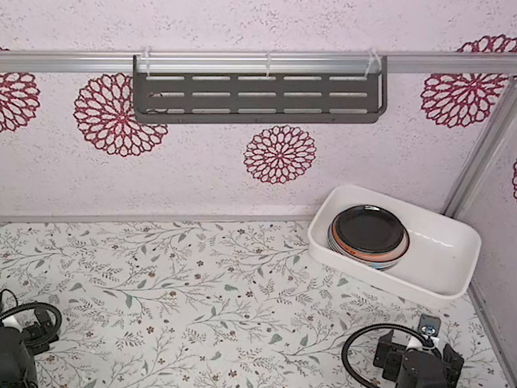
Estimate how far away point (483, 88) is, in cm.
102.5
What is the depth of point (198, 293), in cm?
109.8
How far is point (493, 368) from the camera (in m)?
0.98
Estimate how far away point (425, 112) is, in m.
1.07
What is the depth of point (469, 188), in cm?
118.4
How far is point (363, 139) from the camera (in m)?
1.12
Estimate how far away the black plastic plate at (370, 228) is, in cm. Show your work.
Actual size ~ 15.8 cm
Edges: (335, 220), (404, 235)
Size in pixels = sqrt((404 - 335)**2 + (235 - 220)**2) = 71 px
Focal length ~ 490 px
Distance from the camera = focal length * actual size / size in pixels = 490 * 15.8 / 71 = 109.0 cm
